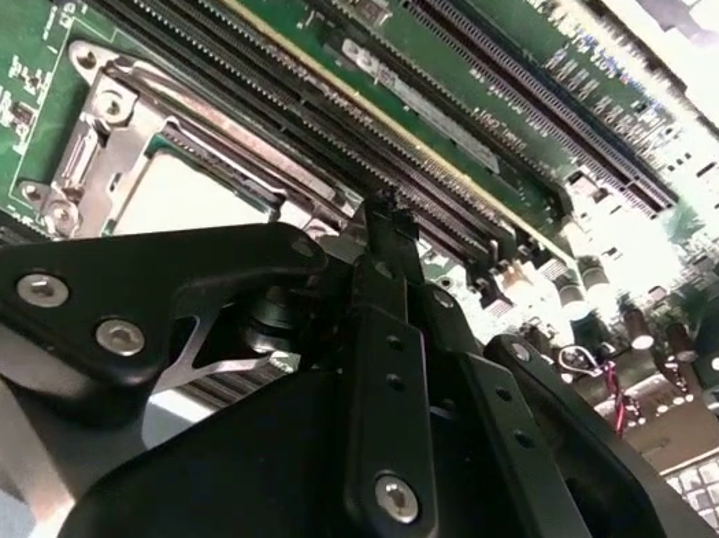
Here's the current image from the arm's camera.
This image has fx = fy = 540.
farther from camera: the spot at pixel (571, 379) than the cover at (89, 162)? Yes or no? Yes
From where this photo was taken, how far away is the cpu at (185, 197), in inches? 6.3 inches
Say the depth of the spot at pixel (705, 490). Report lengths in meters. 0.168 meters
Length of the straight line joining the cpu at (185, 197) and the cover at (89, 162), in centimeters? 3.0 centimeters
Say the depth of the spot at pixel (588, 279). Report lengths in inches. 6.7 inches
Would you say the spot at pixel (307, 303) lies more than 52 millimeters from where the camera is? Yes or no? Yes
